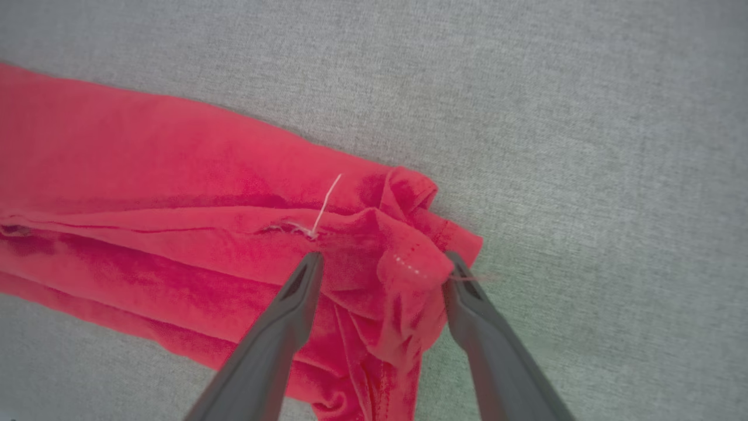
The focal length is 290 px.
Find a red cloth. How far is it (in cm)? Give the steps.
Location: (159, 189)
Endpoints: (176, 353), (251, 119)
Apparent span = √((251 − 176)² + (353 − 119)²) = 246 px
Real span ≈ 11.4 cm
Depth = focal length × real span ÷ apparent span = 290 × 11.4 ÷ 246 = 13.4 cm
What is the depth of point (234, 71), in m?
0.15
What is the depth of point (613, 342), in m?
0.12
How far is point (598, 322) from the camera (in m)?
0.12
